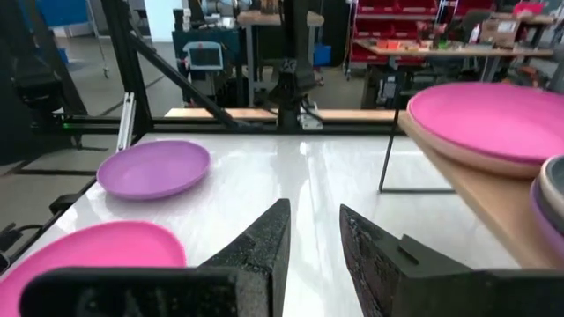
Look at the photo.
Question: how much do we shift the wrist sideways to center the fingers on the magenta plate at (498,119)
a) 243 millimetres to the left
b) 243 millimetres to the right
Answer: b

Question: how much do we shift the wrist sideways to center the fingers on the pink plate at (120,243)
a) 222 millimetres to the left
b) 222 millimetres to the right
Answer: a

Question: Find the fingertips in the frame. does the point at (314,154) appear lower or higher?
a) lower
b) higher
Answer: b

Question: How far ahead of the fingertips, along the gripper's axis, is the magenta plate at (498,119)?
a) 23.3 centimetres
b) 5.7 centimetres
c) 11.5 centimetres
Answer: a

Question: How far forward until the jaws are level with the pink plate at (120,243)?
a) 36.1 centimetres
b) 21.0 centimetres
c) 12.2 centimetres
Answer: b

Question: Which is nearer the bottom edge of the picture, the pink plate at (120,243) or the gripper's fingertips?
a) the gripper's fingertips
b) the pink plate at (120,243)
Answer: b

